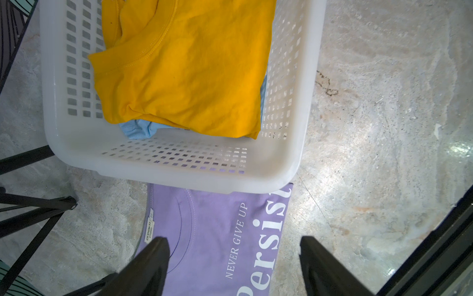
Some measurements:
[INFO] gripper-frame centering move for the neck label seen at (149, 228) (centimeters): 13.7 left, 14.1 down
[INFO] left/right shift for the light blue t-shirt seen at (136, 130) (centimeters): 13.7 left
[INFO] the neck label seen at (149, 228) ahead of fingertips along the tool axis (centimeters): 12.3
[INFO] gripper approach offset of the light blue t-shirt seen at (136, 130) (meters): 0.156
